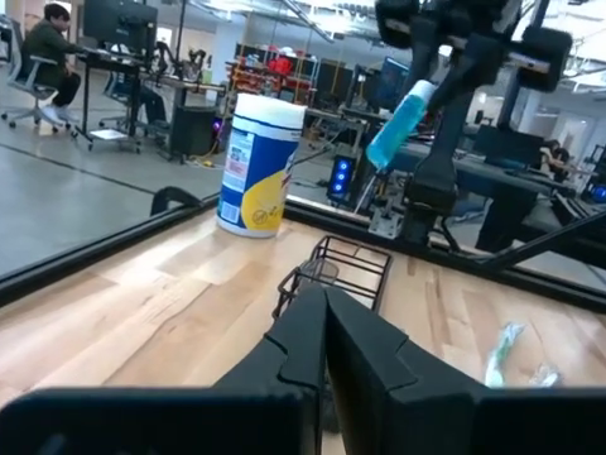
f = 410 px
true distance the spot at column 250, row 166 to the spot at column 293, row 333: 58.8 cm.
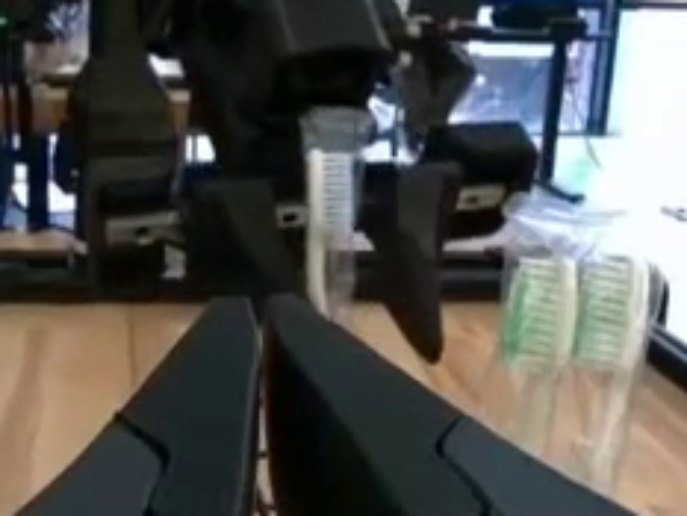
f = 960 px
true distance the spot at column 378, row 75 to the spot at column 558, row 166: 441.0 cm.
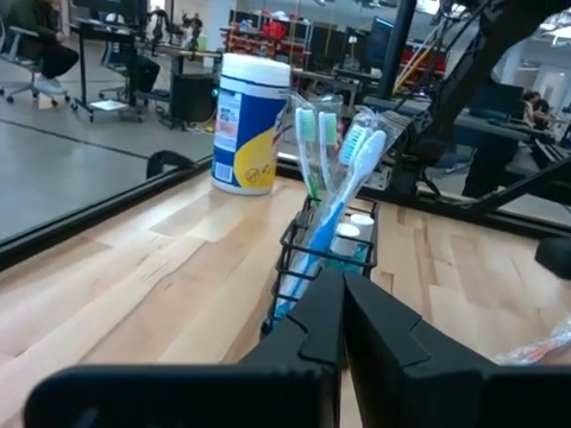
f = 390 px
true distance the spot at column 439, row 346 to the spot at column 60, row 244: 50.3 cm.
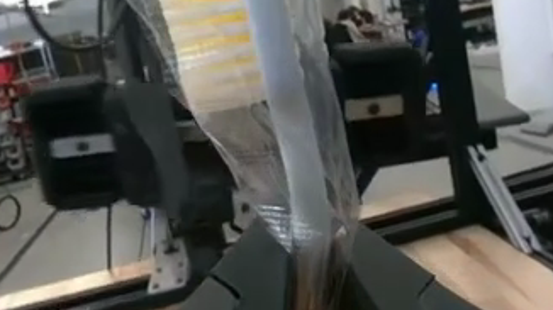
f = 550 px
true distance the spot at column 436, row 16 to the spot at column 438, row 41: 3.4 cm.
